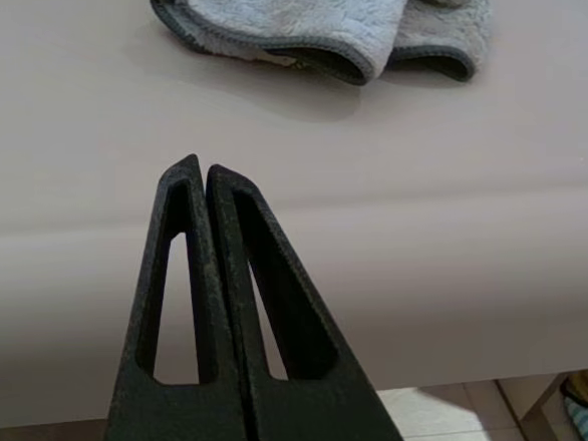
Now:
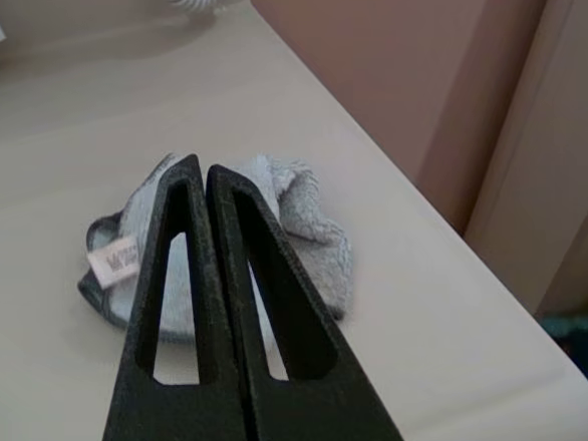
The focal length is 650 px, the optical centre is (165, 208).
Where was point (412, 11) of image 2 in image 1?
out of view
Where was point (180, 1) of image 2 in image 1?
out of view
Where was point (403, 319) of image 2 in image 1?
[551, 93]
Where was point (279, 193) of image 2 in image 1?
out of view
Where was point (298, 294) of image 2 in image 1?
on the gripper
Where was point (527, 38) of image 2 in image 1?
out of view
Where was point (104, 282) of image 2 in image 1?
out of view
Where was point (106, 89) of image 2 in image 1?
out of view
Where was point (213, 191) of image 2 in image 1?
on the gripper
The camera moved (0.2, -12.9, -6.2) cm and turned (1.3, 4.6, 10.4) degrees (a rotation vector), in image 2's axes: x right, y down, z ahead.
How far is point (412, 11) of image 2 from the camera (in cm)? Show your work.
In image 1: out of view, so can't triangulate
Depth ≈ 67.7 cm
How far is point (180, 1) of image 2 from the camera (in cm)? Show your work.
In image 1: out of view, so can't triangulate
Depth ≈ 51.8 cm
